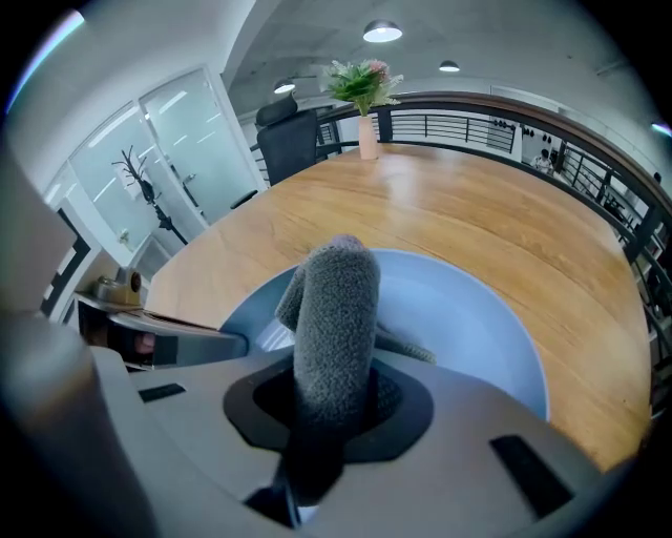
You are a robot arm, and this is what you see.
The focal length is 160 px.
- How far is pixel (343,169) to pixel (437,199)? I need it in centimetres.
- 28.5 cm
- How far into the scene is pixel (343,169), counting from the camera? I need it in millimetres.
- 410 mm
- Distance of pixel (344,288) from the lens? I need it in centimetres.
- 6.7 cm
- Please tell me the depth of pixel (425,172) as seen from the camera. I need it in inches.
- 11.9 in
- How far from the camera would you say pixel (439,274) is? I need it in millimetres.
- 111 mm
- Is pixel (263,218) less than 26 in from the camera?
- Yes
